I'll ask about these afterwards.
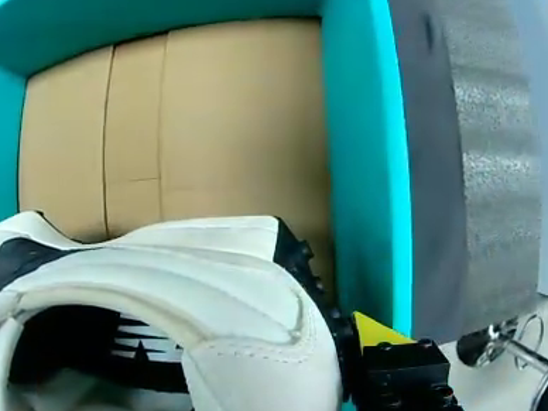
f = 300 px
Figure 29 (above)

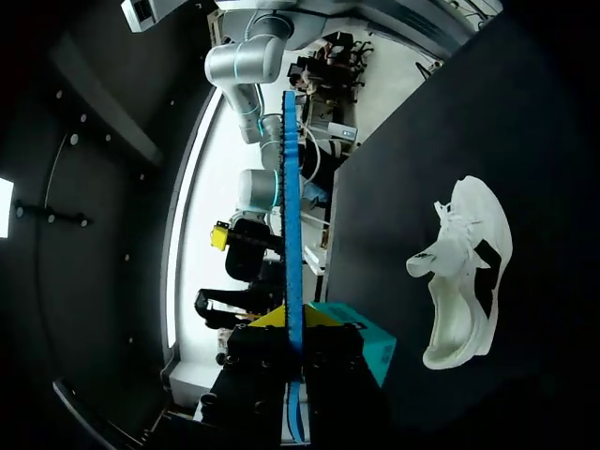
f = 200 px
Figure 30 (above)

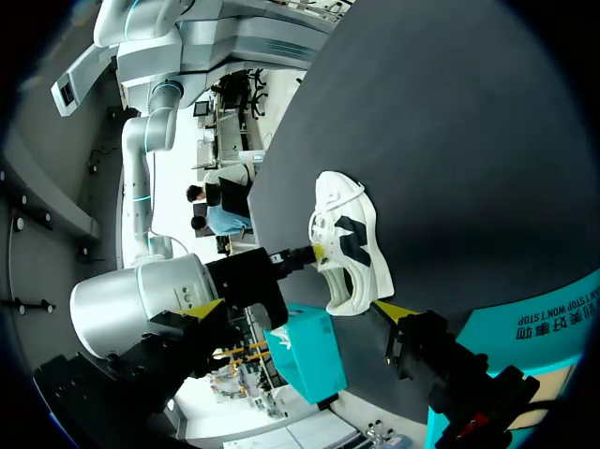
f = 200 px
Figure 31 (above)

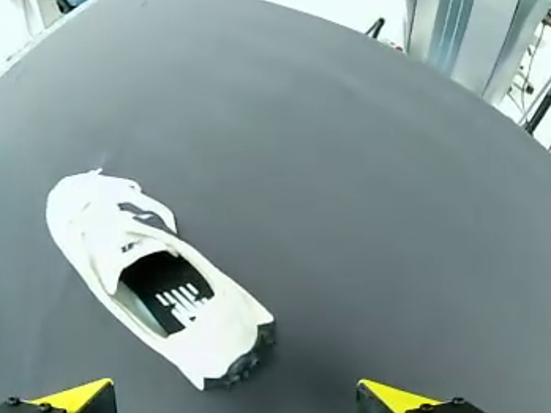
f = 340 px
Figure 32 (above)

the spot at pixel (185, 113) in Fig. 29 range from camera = 244 millimetres
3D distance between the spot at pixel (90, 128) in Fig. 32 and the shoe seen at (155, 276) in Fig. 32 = 293 millimetres
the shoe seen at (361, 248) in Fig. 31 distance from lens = 329 millimetres
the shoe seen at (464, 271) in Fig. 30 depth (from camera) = 173 millimetres
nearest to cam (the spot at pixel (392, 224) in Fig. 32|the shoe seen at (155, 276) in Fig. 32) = the shoe seen at (155, 276) in Fig. 32
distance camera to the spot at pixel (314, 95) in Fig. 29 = 240 millimetres
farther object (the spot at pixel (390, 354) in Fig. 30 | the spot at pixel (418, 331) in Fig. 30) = the spot at pixel (390, 354) in Fig. 30
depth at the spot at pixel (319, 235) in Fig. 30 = 3339 millimetres
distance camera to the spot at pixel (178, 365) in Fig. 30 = 2531 millimetres
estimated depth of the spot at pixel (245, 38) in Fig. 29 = 240 millimetres
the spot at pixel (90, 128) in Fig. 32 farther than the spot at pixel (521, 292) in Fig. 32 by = 158 millimetres
